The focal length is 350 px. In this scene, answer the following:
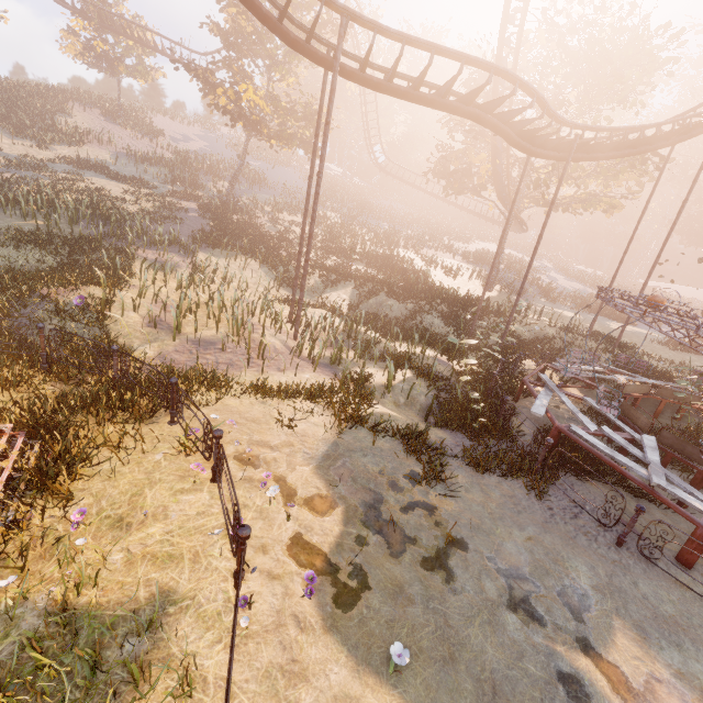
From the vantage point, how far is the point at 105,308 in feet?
35.2

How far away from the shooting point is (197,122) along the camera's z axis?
55.8 m

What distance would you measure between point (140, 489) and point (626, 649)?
24.0ft

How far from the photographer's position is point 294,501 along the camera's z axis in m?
5.98

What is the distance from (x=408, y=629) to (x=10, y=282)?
559 inches

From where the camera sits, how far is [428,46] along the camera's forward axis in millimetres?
9961

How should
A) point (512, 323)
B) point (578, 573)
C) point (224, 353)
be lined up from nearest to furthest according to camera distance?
1. point (578, 573)
2. point (224, 353)
3. point (512, 323)

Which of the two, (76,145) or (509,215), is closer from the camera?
(509,215)

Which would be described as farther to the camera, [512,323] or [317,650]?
[512,323]

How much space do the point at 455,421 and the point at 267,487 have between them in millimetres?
5732

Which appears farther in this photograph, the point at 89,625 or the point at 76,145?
the point at 76,145

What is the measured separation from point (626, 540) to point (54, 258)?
1963 centimetres

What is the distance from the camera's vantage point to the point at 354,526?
5.75 metres

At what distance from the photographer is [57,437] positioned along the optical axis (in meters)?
6.38

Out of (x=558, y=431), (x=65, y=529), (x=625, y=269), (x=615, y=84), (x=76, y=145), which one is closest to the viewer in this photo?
(x=65, y=529)

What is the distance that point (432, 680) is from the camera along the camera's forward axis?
13.0 ft

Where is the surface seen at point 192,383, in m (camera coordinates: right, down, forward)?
(-4.04, 0.83, 8.95)

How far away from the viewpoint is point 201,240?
20.5m

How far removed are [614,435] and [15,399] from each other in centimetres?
1393

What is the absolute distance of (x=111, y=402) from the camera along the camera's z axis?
24.8 feet

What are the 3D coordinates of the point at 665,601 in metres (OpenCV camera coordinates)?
(5.01, 3.99, 5.61)

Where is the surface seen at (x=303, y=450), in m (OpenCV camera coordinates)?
(-0.99, 2.07, 7.32)

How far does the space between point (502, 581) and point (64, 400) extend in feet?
28.1
